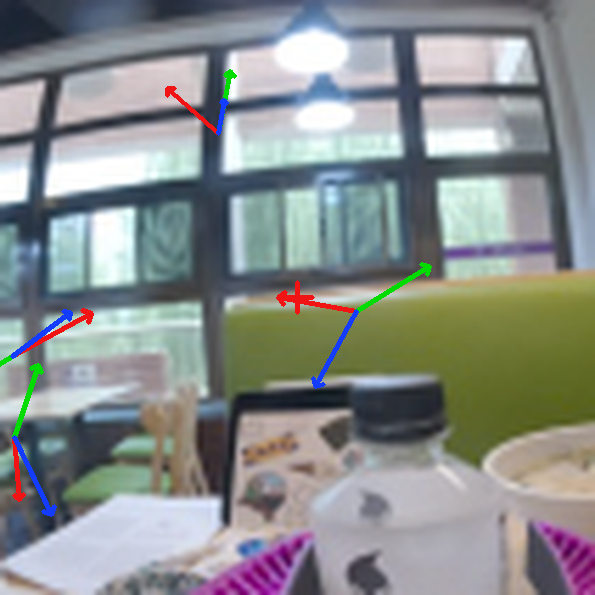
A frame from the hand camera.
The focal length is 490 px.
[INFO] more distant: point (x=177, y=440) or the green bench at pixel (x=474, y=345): point (x=177, y=440)
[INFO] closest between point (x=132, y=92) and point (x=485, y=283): point (x=485, y=283)
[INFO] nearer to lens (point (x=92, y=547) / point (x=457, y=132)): point (x=92, y=547)
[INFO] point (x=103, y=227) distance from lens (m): 3.17
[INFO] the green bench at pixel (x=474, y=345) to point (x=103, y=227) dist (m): 2.81
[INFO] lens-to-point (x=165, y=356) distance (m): 3.12
